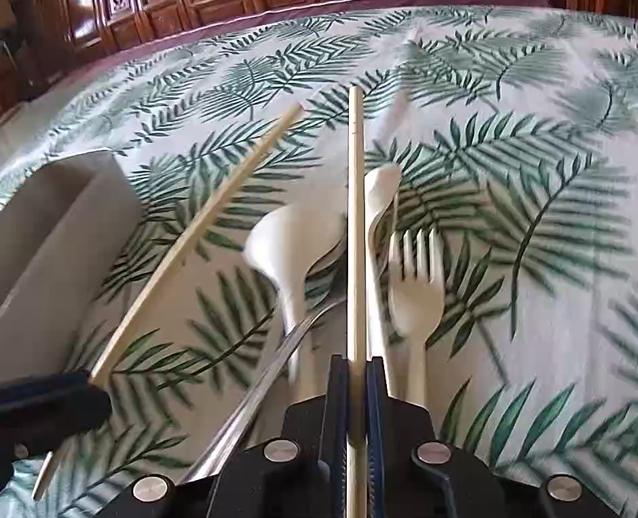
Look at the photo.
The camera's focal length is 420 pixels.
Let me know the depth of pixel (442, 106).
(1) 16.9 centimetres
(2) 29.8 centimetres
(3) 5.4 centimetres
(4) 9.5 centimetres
(2)
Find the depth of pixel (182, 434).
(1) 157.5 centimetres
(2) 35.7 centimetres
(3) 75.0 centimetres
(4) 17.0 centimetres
(4)
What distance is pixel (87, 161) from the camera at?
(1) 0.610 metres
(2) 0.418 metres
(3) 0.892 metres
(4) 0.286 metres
(4)
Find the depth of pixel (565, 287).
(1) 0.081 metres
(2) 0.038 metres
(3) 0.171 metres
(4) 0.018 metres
(3)
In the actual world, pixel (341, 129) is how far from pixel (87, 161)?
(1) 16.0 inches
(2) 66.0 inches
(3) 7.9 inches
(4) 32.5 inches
(3)
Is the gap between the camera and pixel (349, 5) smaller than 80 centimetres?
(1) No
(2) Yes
(1)
